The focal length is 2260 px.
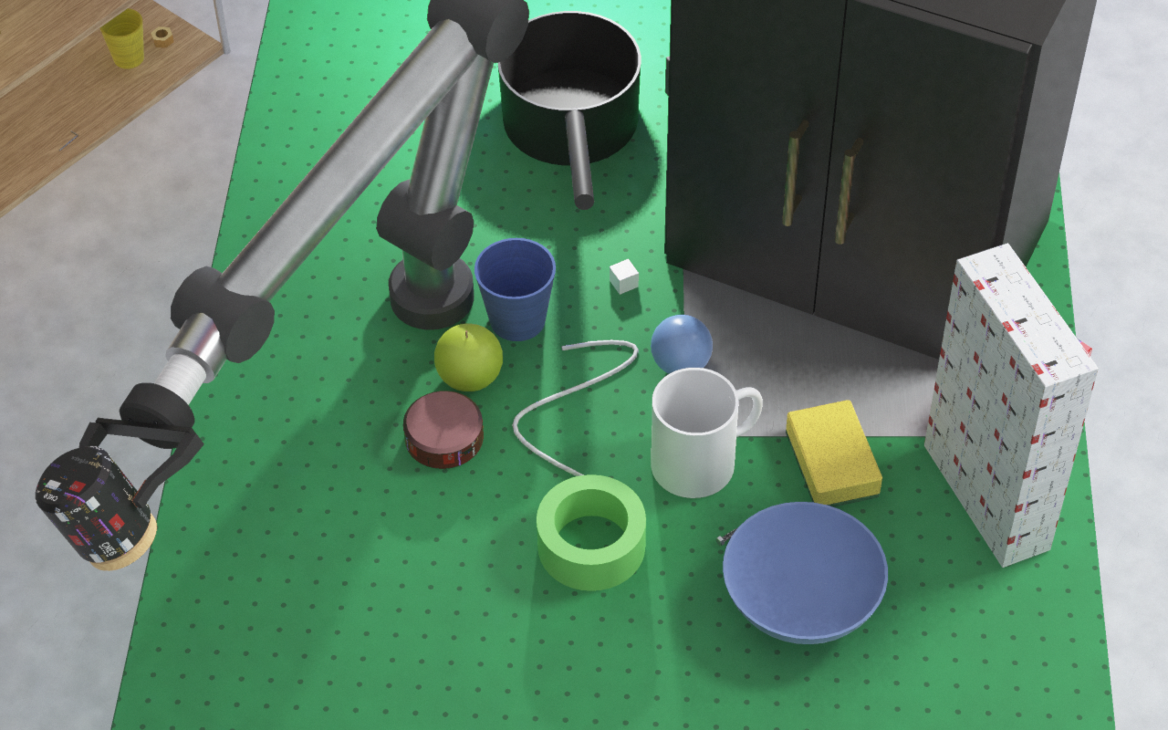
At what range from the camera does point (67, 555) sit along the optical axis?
10.284ft

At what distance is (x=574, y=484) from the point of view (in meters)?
2.34

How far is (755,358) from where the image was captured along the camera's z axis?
8.220ft

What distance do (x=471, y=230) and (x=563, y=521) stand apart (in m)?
0.35

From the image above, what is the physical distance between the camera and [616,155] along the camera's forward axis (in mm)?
2707

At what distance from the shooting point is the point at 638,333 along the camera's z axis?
8.309ft

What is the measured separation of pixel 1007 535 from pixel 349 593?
2.206ft

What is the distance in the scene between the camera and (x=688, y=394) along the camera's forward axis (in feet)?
7.83

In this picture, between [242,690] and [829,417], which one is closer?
[242,690]

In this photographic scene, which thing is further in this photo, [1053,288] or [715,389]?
[1053,288]

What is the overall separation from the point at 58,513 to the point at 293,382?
0.41m

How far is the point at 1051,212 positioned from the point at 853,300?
12.24 inches

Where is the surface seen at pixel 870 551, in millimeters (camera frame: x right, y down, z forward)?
(290, 189, 2294)

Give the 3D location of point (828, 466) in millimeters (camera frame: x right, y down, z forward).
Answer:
(256, 107, 2368)

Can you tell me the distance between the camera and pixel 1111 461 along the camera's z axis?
3.22 metres

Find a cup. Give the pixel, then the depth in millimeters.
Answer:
[516,286], 2550 millimeters

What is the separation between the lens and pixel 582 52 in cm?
277.3

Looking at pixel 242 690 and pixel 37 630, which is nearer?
pixel 242 690
